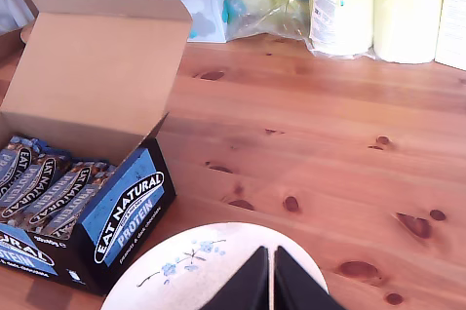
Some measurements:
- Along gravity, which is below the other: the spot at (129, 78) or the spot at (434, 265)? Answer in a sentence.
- The spot at (434, 265) is lower.
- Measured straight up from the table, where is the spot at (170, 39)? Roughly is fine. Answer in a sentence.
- Its height is 0.15 m.
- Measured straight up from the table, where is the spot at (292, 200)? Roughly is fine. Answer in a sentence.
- Its height is 0.00 m.
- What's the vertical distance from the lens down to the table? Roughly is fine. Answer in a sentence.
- It's 0.35 m up.
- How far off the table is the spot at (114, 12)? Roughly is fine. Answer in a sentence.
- It's 0.17 m up.
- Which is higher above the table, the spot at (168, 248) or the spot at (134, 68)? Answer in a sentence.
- The spot at (134, 68) is higher.
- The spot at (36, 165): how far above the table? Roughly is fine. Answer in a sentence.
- It's 0.04 m up.
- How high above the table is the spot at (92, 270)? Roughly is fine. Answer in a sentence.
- Its height is 0.05 m.
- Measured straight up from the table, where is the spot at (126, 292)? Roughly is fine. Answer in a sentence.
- It's 0.03 m up.
